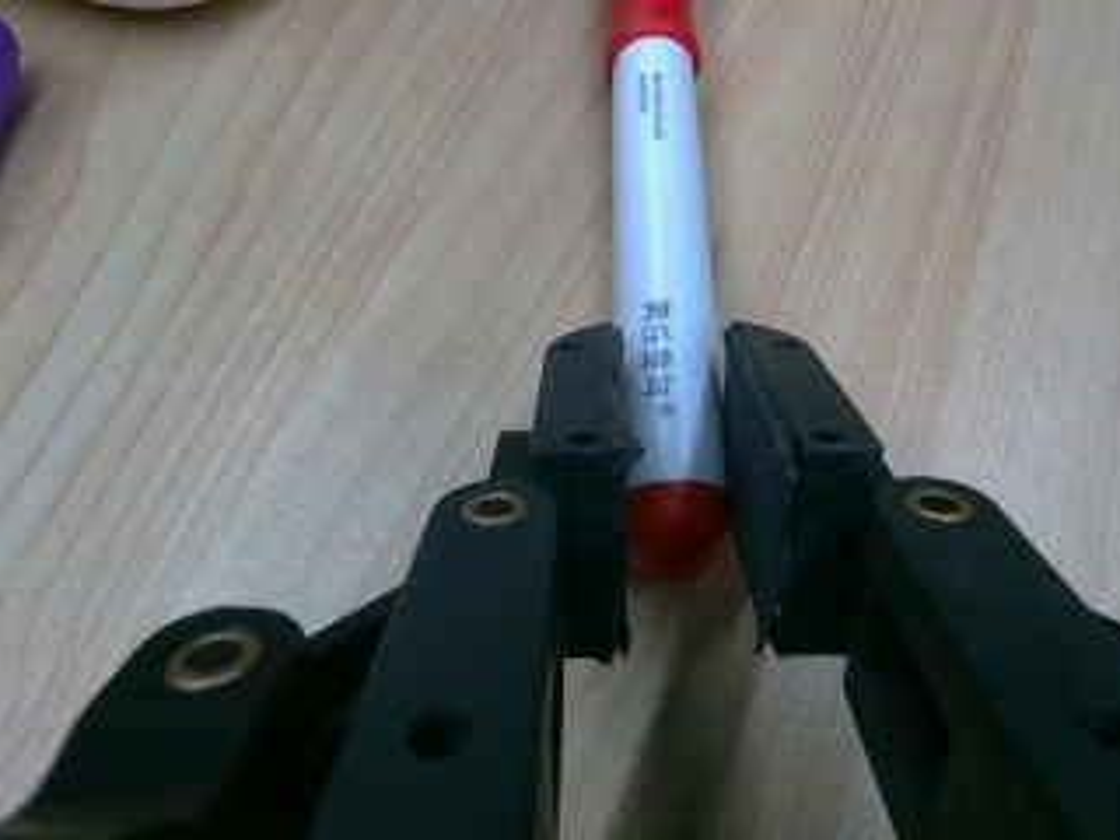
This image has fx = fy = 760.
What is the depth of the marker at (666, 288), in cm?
10.9
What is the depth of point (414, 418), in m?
0.116
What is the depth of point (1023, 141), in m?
0.137
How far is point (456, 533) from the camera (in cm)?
6.8
